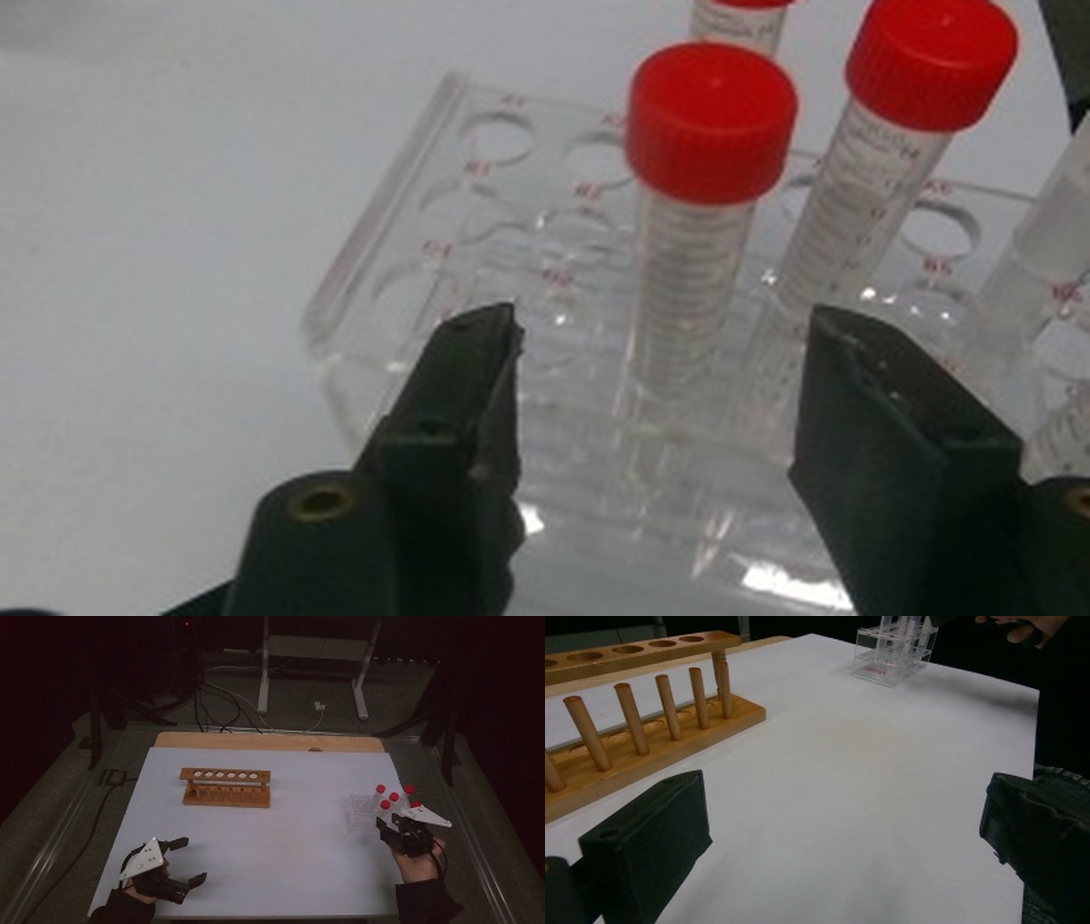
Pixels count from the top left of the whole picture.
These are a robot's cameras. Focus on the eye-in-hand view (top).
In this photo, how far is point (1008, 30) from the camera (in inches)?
4.11

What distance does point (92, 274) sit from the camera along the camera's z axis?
0.800 ft

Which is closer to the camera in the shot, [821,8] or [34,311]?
[34,311]

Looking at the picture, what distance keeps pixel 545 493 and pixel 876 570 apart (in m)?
0.119

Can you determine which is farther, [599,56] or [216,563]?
[599,56]

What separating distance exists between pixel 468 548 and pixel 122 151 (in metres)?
0.255

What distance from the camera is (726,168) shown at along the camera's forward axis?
0.307 ft

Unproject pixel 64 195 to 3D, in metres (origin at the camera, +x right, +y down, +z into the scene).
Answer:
(-0.155, -0.037, 0.264)

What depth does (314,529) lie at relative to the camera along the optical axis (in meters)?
0.066

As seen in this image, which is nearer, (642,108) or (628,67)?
(642,108)

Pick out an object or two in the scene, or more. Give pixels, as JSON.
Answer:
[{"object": "clear plastic rack", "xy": [414, 198]}]

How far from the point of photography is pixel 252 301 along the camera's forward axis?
0.238 metres

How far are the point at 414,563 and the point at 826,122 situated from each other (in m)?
0.259

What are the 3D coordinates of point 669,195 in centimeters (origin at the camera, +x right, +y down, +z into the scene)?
(1.6, -1.4, 9.8)

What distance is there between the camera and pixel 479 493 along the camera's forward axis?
0.075 meters

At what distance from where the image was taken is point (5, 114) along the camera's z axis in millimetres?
288

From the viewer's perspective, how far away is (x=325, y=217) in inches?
10.19

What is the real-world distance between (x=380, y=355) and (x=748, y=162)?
77 millimetres
